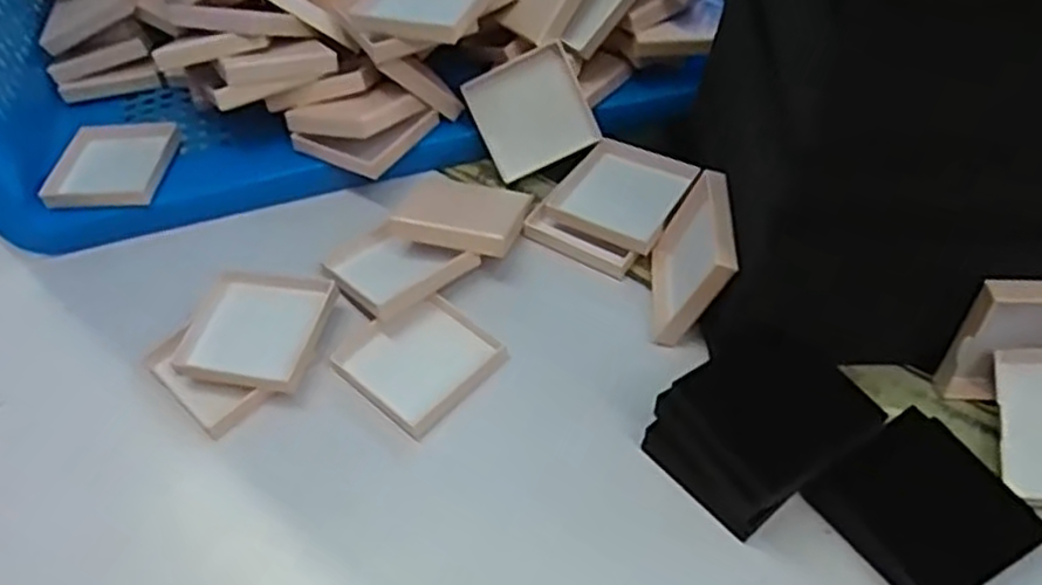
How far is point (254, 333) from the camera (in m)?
0.473
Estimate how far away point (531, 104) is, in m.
0.554
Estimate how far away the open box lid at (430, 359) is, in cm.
47.3
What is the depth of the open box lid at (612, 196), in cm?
52.6
